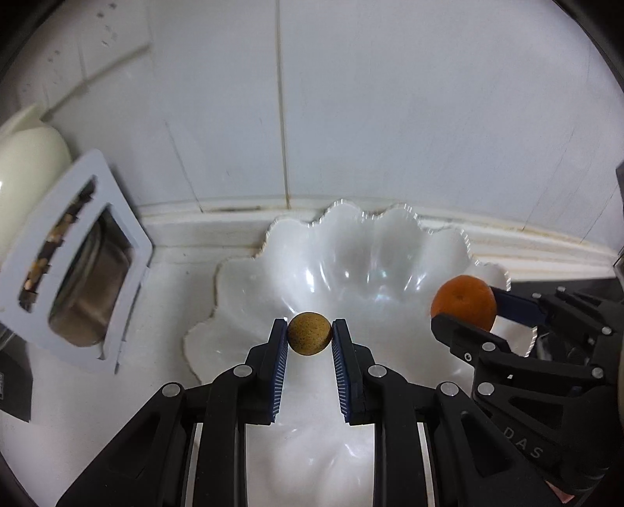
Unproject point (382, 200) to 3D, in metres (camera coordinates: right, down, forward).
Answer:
(0.079, -0.069, 0.242)

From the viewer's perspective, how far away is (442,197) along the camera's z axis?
0.231m

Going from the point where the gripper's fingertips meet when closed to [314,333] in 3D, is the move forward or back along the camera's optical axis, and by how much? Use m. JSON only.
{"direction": "back", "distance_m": 0.024}

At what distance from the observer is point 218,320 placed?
16.3 centimetres

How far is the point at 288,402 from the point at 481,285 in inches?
6.63

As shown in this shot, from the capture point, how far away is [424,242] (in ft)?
0.734

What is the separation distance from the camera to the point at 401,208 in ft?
0.724

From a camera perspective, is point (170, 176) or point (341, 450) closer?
point (341, 450)

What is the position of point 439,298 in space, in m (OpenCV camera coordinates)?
(0.084, 0.022, 0.137)

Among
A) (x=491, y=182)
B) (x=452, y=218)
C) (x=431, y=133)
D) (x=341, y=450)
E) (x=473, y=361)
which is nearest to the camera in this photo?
(x=473, y=361)

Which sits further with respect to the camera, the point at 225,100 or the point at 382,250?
the point at 382,250

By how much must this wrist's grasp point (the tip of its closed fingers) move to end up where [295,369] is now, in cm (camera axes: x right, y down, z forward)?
(-1.2, 5.4, 6.0)

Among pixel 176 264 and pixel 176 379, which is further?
pixel 176 264

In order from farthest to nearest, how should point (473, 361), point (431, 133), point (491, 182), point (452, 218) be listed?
1. point (452, 218)
2. point (491, 182)
3. point (431, 133)
4. point (473, 361)

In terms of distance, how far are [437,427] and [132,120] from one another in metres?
0.302

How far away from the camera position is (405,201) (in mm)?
241

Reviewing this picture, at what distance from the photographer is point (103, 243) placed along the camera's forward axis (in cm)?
18.9

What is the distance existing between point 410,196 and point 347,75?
5.66 inches

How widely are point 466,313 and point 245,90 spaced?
224 millimetres

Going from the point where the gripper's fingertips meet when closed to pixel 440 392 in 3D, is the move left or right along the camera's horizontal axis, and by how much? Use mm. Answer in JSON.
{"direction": "right", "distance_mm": 42}

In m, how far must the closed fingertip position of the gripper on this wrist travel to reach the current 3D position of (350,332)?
0.095

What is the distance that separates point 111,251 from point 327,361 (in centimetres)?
26.0

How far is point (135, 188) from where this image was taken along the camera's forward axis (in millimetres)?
223

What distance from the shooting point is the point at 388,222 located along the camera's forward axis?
0.741 feet

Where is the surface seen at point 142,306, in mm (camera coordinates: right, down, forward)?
(-198, 49, 232)

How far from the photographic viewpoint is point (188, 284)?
0.825 ft

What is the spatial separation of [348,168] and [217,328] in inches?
7.10
